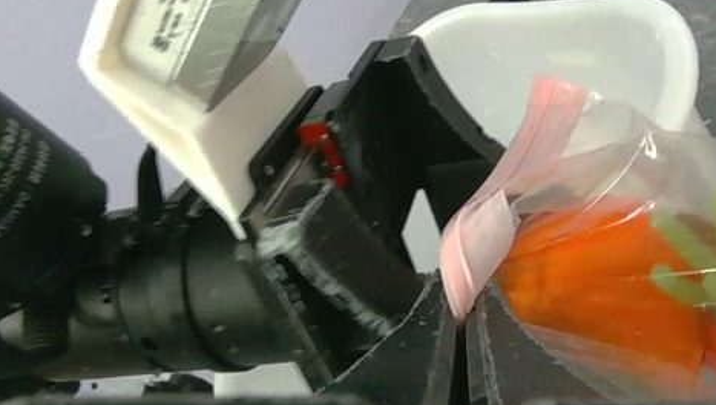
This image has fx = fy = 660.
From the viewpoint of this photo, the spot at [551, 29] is 43 centimeters away.
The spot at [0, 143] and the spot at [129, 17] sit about 6 centimeters from each other.
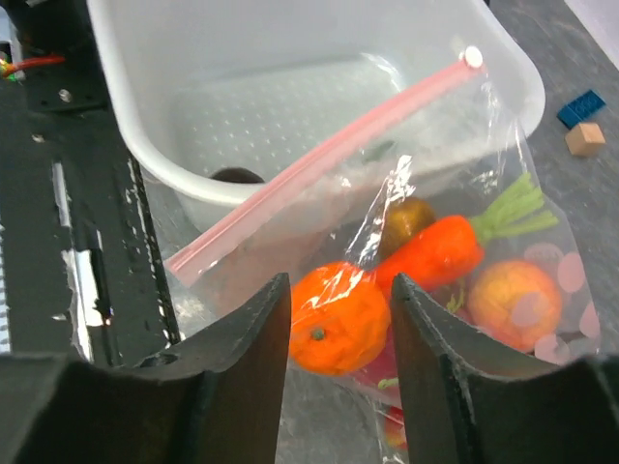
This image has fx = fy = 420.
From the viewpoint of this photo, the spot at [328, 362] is 25 centimeters away.
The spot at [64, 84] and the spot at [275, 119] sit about 22 centimeters from each other.
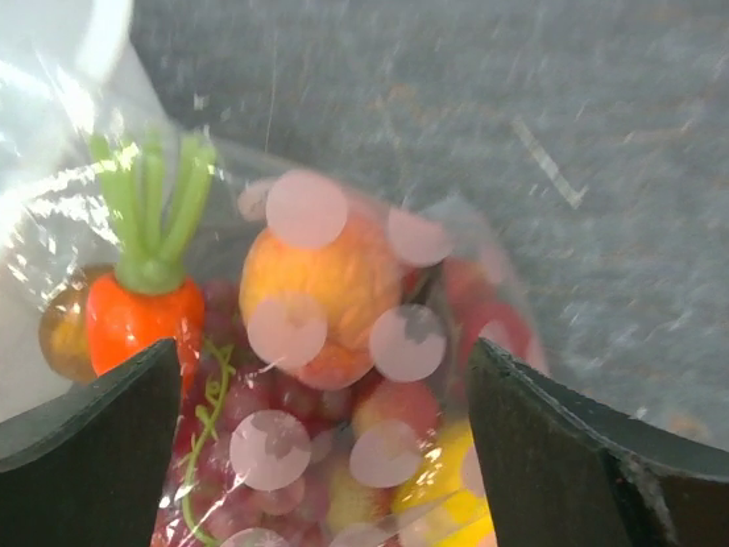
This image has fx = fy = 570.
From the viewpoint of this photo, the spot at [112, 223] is 19 centimeters away.
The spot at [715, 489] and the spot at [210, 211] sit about 16 centimeters from each other.
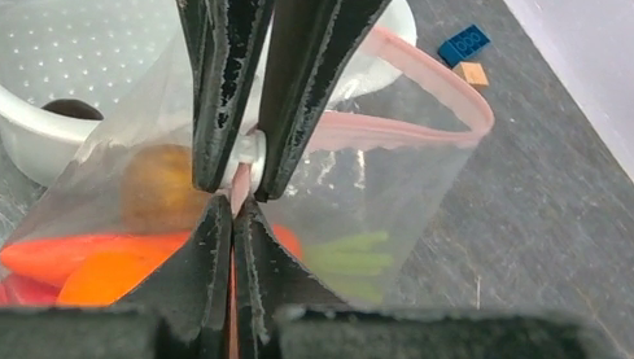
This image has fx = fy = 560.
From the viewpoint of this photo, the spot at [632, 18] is 71 centimeters away.
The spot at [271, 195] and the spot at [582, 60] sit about 74 centimeters from each other.
